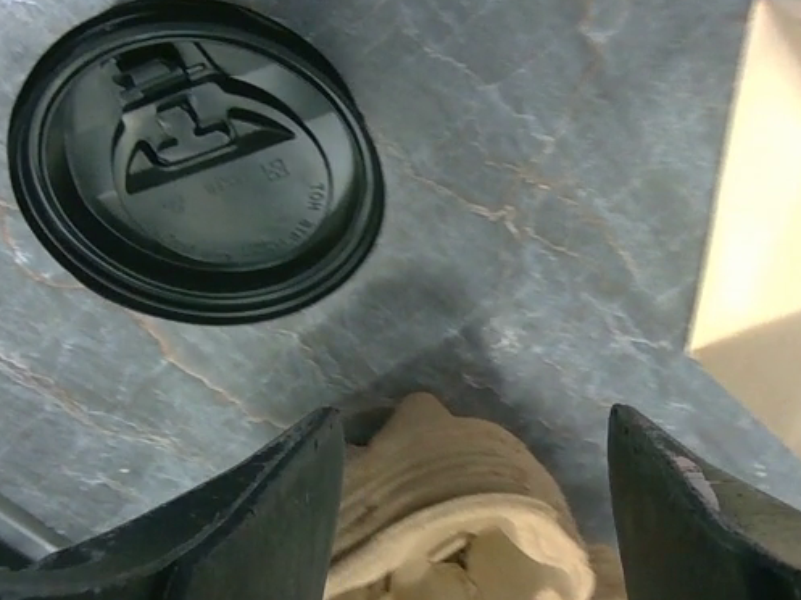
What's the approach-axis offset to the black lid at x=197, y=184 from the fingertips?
3.0 inches or so.
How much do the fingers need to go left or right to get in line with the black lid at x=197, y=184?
Probably 3.0 inches to the left.
